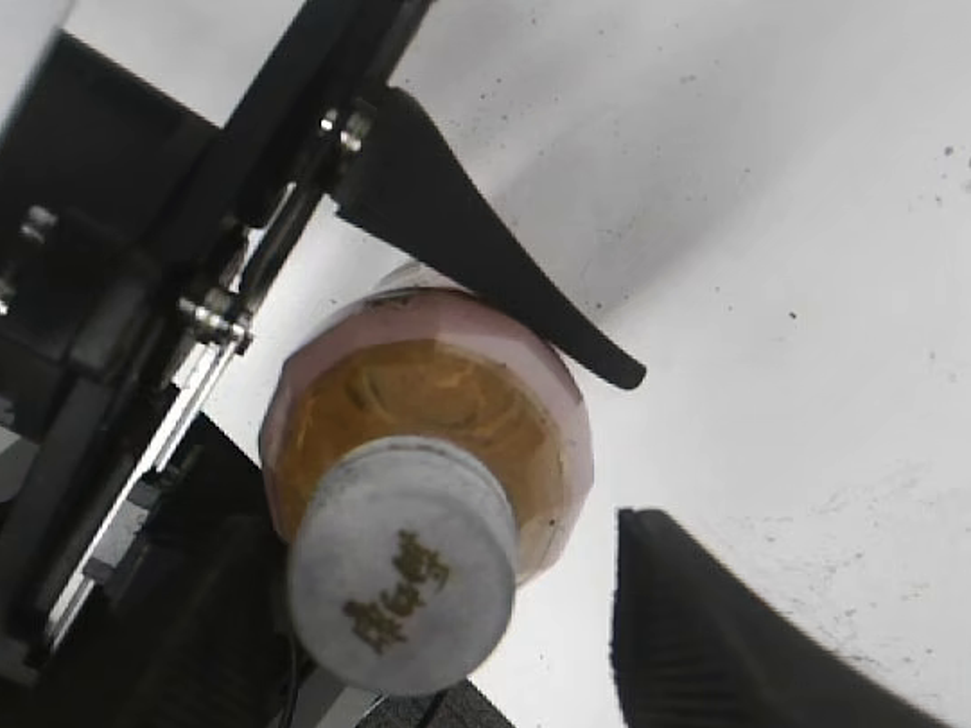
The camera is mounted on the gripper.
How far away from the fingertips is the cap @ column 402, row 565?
1.3 cm
